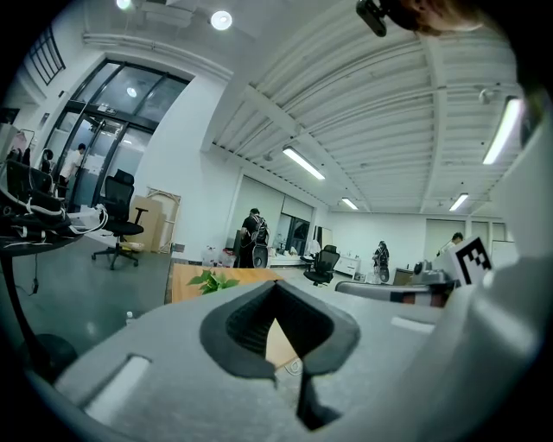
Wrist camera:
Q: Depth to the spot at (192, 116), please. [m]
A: 2.37 meters
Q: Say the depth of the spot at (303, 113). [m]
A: 1.58 meters
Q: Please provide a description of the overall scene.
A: The photo shows a spacious indoor room with white walls, a ribbed white ceiling and tall glass doors on the left, seen through a wide-angle lens. Black office chairs, a wooden surface and various pieces of equipment are visible, and several people are standing in the background. A grey gripper with dark jaws occupies the foreground.
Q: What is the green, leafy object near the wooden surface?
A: It appears to be a plant with green leaves.
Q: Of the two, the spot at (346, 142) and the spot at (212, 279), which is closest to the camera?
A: The spot at (212, 279)
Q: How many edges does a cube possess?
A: Twelve edges.
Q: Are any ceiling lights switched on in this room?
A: Yes, several are lit.
